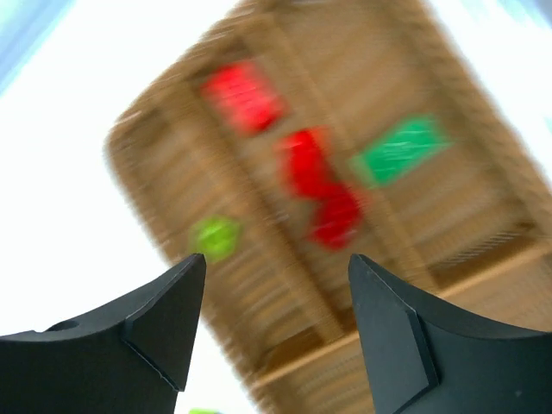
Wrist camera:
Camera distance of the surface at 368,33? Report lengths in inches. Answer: About 11.4 in
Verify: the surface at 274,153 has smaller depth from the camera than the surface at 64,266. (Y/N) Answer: Y
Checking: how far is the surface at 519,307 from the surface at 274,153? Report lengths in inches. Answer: About 10.0 in
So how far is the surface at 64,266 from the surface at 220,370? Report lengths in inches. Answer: About 9.5 in
